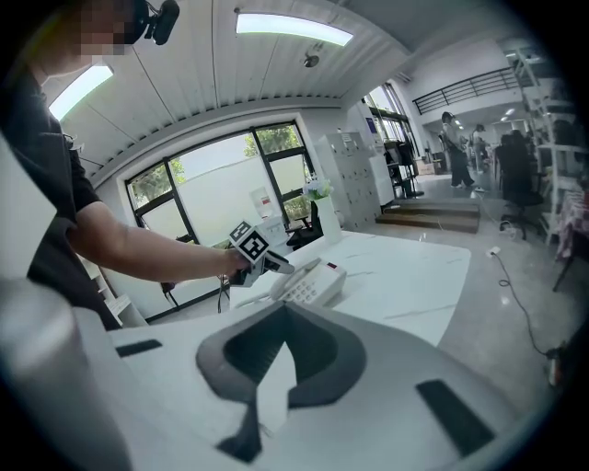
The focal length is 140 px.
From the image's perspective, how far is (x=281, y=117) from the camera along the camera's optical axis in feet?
7.332

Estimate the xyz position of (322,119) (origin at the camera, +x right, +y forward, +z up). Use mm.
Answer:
(699, 2402, 2450)

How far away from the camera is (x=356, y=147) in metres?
2.248

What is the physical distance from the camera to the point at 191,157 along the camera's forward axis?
2.032m

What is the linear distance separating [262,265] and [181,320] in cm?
248.5

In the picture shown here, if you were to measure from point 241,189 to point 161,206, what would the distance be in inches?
59.98

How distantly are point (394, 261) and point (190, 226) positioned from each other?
274.4 cm

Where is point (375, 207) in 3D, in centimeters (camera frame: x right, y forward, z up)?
(172.7, 252.8, 55.6)

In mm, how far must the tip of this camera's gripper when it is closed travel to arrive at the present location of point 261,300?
395

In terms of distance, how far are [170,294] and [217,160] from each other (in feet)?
8.405

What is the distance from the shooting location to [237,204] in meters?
2.417

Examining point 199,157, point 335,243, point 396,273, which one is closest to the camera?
point 396,273

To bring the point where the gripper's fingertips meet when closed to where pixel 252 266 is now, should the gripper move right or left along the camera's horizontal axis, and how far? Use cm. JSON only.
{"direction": "left", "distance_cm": 8.3}

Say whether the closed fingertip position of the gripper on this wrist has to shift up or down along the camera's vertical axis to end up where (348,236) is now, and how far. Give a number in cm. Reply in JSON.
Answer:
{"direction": "up", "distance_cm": 4.3}

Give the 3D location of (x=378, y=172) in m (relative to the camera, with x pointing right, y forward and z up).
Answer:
(1.873, 2.489, 1.313)

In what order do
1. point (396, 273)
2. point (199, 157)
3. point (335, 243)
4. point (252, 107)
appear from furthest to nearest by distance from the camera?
point (199, 157)
point (252, 107)
point (335, 243)
point (396, 273)

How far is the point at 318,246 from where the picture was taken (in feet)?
2.394

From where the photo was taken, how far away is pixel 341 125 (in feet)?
8.419

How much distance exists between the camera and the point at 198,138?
1852 mm

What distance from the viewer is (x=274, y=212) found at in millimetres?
2172

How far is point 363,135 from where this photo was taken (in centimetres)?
278.9

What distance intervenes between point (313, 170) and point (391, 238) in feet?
8.624

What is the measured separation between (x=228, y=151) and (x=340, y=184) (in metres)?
2.132

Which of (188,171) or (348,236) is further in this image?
(188,171)

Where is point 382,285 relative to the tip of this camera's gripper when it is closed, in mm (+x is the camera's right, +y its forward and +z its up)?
(256, 215, -84)

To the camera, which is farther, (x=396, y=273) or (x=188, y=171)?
(x=188, y=171)

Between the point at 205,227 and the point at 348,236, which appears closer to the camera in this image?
the point at 348,236
